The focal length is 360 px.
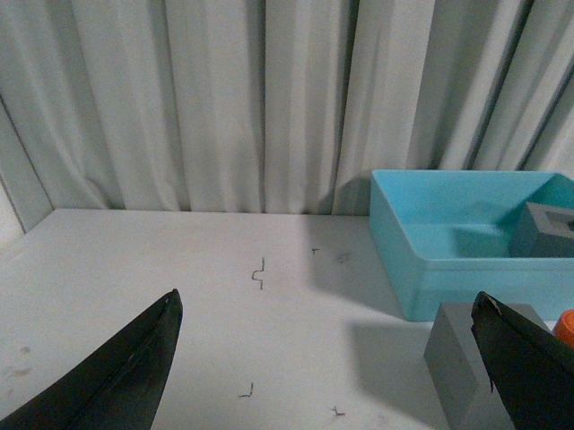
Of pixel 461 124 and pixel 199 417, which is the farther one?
pixel 461 124

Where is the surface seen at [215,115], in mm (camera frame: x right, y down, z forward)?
(-108, -161, 545)

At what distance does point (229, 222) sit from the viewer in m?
0.625

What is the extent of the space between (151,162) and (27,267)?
0.237 metres

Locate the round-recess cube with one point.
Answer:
(461, 363)

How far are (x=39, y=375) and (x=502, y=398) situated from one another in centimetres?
43.6

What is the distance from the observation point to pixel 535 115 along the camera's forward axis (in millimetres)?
538

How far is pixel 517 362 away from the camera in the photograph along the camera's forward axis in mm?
82

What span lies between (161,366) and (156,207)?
0.600 m

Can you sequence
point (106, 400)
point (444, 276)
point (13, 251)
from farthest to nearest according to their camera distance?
point (13, 251) → point (444, 276) → point (106, 400)

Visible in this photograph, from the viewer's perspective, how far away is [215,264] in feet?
1.735

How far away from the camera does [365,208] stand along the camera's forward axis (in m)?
0.638

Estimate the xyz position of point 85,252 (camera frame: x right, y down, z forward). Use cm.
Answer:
(-30.9, 4.9, 54.7)

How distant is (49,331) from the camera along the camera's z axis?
41.9 cm

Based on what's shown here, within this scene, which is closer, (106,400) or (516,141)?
(106,400)

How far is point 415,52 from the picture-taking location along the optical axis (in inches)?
19.13

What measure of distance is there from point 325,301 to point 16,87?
55.1 centimetres

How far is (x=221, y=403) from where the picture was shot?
34.6 centimetres
